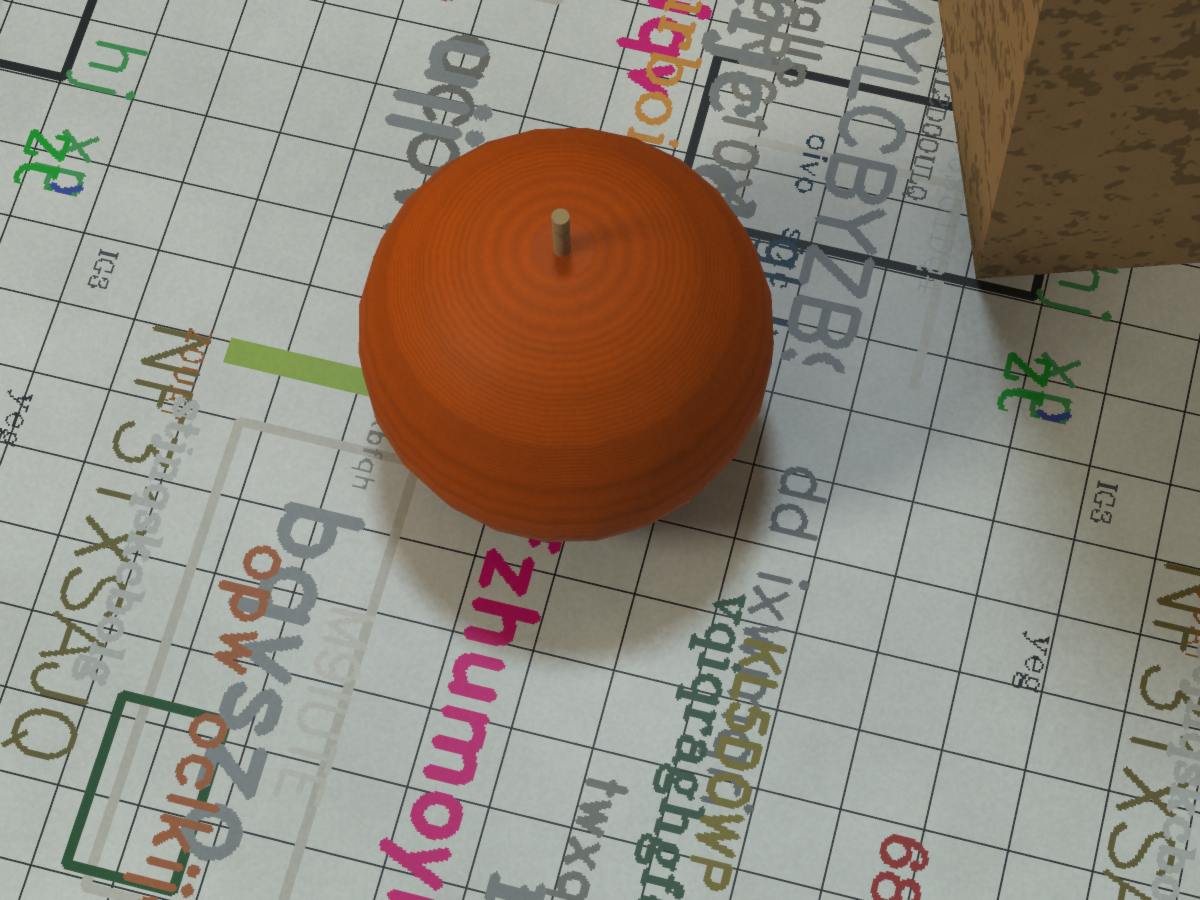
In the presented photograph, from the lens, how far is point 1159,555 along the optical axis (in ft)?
1.523

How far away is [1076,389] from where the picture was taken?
47.5cm

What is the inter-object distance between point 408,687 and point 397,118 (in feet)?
0.325

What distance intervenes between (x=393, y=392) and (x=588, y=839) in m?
0.074

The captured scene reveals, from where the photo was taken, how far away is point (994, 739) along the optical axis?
1.486 ft

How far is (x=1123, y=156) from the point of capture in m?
0.447

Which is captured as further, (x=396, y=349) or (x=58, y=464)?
(x=58, y=464)

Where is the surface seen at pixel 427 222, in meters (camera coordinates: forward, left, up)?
(0.431, 0.025, 0.033)

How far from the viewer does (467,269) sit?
0.423m

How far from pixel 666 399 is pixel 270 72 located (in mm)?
114

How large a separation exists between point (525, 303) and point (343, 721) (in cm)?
7.7

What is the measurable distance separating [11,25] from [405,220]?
105 mm

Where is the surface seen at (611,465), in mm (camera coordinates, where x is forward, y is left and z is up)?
(425, -2, -2)

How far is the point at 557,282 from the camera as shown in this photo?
1.377 ft

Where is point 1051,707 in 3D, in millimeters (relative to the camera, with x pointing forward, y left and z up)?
(455, -69, -39)

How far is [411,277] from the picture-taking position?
428 mm

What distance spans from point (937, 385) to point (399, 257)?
0.095 m

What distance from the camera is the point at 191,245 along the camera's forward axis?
0.487 metres

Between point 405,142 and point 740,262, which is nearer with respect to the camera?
point 740,262

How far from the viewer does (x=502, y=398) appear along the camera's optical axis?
42.1cm
